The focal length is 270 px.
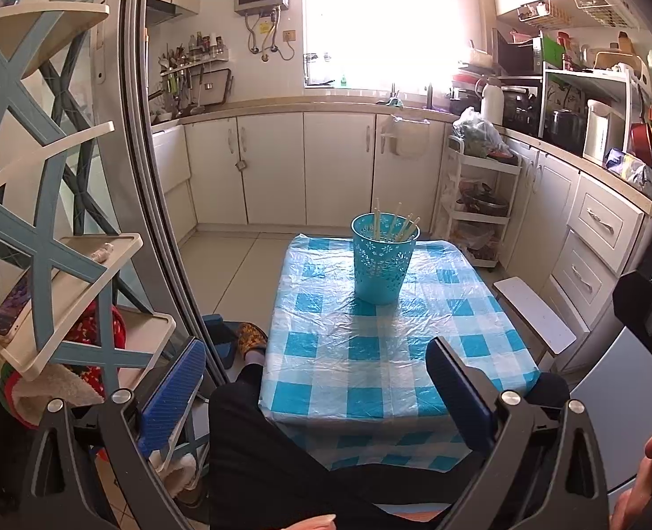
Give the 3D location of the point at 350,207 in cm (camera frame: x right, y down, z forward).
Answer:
(13.8, -32.6, 152.1)

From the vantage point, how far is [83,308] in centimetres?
20.6

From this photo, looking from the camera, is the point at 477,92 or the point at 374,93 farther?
the point at 374,93

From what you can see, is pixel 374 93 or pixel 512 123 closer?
pixel 512 123

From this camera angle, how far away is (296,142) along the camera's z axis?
1.338 meters

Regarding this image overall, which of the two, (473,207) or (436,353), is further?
(473,207)

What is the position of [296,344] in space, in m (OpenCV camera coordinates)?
(-0.052, 0.142, 0.476)

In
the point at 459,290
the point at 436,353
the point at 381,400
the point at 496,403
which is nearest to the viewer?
the point at 496,403

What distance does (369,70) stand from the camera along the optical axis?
152.2 cm

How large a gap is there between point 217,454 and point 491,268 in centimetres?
155.5

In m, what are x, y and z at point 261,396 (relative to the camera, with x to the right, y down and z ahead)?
(-0.098, 0.203, 0.380)

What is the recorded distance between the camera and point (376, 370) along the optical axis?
1.409ft

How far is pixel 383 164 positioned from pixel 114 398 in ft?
4.810

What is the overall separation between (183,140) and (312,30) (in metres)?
1.170

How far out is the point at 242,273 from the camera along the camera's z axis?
1.369 meters

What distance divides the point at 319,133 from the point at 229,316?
996mm

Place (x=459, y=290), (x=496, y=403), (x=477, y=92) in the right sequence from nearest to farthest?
1. (x=496, y=403)
2. (x=459, y=290)
3. (x=477, y=92)

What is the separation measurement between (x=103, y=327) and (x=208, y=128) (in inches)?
55.42

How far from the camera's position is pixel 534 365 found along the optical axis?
1.274ft

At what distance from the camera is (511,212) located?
45.91 inches

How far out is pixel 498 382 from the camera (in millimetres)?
380

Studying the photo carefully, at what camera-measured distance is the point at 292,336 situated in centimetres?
49.1

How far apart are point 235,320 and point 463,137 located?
129.9cm
